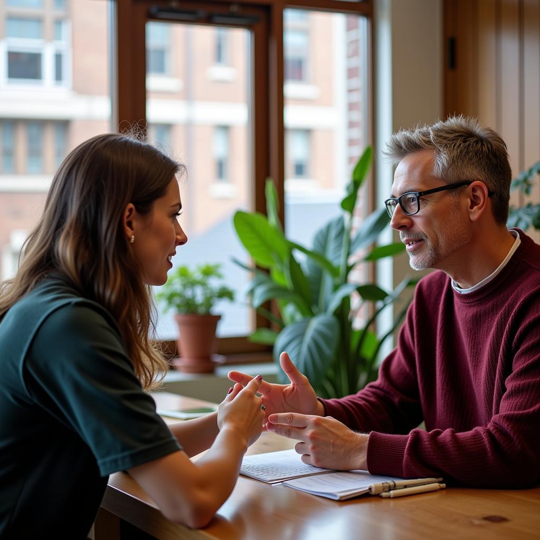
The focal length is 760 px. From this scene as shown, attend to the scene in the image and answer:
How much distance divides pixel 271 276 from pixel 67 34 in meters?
1.45

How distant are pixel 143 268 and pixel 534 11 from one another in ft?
8.69

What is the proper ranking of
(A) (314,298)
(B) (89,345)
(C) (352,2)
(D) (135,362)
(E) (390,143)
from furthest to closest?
(C) (352,2) > (A) (314,298) > (E) (390,143) > (D) (135,362) > (B) (89,345)

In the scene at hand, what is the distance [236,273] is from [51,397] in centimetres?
268

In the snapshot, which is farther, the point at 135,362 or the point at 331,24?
the point at 331,24

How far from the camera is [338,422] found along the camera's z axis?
157 centimetres

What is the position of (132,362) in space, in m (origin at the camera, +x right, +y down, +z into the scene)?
(-0.25, 0.17, 1.38)

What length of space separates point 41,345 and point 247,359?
265 cm

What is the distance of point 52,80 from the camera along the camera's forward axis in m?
3.44

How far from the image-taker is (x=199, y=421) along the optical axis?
166 centimetres

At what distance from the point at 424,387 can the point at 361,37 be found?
2.56m

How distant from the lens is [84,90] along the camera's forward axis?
348cm

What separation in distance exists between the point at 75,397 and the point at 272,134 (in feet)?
9.22

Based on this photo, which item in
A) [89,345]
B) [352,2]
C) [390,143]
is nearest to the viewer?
[89,345]

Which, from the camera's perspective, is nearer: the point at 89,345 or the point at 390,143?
the point at 89,345

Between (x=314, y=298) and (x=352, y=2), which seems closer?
(x=314, y=298)

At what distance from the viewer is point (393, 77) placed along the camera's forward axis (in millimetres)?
3879

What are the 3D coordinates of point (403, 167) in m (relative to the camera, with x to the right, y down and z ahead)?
(0.33, -0.25, 1.89)

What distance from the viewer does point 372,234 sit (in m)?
3.23

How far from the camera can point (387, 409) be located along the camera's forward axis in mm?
1953

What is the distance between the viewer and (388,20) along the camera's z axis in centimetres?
388

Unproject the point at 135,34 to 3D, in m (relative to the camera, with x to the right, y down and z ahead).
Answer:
(-0.63, -1.10, 3.54)

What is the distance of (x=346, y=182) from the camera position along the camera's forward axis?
407 cm
